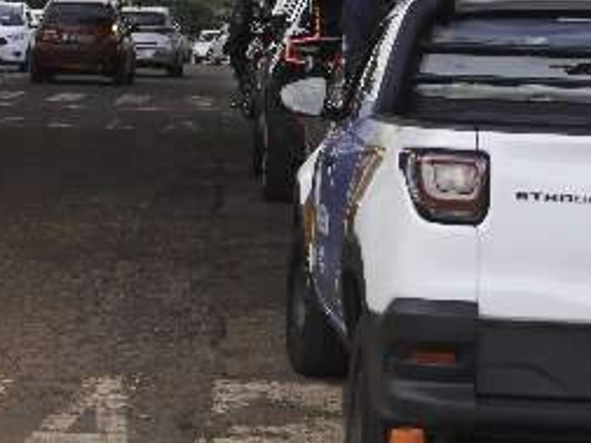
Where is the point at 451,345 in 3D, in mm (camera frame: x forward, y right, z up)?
(6003, 431, -343)

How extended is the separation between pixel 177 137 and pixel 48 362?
47.7 ft

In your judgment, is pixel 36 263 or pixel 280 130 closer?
pixel 36 263

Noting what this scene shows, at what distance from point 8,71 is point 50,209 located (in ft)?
113

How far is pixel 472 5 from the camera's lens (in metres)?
7.36

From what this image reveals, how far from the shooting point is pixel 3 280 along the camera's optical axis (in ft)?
38.5

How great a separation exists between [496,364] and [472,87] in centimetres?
166

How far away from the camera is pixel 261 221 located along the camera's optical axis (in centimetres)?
1505

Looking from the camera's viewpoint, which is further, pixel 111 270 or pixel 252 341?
pixel 111 270

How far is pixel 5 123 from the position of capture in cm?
2554

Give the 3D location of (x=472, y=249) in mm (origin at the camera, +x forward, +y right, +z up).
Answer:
(5992, 490, -77)

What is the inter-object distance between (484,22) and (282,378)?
7.48 ft

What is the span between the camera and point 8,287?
11487 millimetres

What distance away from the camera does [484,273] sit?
5996 millimetres

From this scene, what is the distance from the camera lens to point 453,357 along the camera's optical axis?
6012mm

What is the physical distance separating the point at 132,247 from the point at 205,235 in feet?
2.86

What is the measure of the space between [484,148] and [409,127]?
25 cm

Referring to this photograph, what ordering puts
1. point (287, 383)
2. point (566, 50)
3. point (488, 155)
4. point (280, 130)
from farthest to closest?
point (280, 130) → point (287, 383) → point (566, 50) → point (488, 155)

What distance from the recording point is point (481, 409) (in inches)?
236

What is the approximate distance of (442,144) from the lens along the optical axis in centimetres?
600

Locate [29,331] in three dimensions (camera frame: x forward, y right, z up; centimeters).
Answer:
(1009, -125, -52)

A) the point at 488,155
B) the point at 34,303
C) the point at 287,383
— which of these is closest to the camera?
the point at 488,155

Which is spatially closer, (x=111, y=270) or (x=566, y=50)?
(x=566, y=50)
